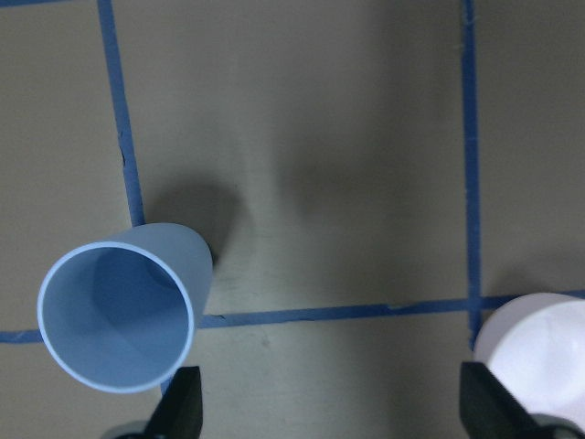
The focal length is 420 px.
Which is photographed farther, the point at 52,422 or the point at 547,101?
the point at 52,422

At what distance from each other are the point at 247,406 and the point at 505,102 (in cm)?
29.2

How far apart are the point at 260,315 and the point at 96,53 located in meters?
0.216

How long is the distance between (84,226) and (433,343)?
0.272 meters

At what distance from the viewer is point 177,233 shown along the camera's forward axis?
0.267 metres

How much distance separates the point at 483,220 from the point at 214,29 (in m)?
0.227

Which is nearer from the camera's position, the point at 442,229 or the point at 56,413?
the point at 442,229

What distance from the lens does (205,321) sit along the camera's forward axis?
319 mm

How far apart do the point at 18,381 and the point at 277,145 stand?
27.6 cm

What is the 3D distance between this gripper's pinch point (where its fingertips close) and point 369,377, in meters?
0.181

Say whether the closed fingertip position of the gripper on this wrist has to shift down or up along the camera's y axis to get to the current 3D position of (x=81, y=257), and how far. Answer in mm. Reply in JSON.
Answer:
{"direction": "up", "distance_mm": 39}

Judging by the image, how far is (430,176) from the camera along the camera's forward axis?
0.295 meters

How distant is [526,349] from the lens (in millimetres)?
315

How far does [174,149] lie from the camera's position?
296 mm

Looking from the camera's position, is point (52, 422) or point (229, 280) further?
point (52, 422)

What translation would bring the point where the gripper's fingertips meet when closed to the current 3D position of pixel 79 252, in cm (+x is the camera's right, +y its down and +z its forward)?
(-11.7, -4.2, 4.4)

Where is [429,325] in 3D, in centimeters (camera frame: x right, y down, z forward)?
(9.9, 7.9, 31.5)

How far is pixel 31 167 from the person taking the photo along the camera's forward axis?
0.985 ft

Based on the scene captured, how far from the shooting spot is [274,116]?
11.41 inches

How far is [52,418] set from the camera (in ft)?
1.108

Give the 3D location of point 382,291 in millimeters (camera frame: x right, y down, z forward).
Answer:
(63, 53, 311)

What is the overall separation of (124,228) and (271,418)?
0.185m

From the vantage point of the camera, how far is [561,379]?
31.9cm

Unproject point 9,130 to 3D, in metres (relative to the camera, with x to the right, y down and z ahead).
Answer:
(-0.202, -0.062, 0.296)

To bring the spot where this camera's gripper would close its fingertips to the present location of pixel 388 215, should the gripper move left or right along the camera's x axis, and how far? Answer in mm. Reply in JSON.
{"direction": "right", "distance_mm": 53}
